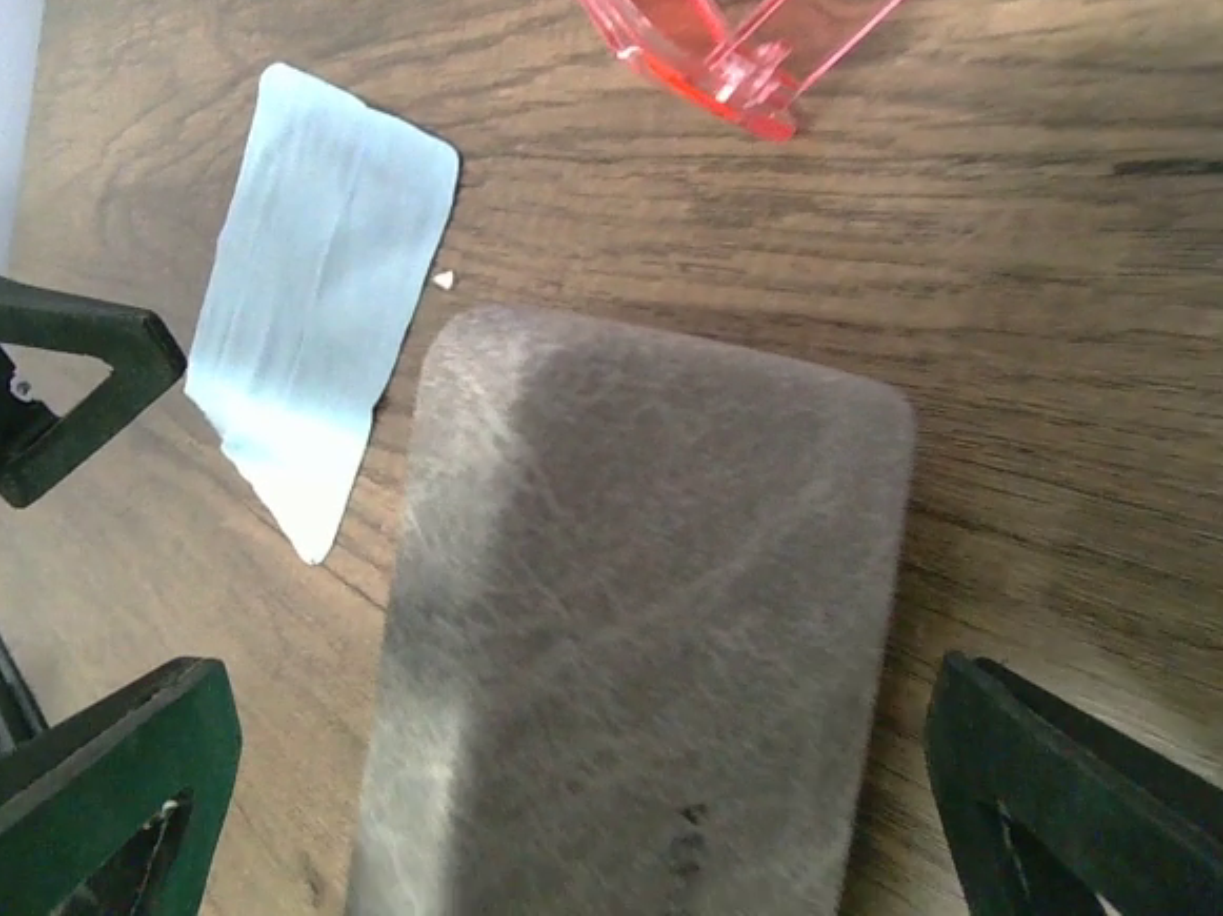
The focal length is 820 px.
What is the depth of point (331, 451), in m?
0.253
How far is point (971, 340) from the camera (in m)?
0.124
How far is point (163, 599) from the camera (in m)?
0.343
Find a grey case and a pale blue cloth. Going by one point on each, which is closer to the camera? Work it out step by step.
Grey case: pixel (649, 546), depth ≈ 8.6 cm
Pale blue cloth: pixel (346, 190), depth ≈ 26.0 cm
Depths: 8.6 < 26.0
Closer to the camera: grey case
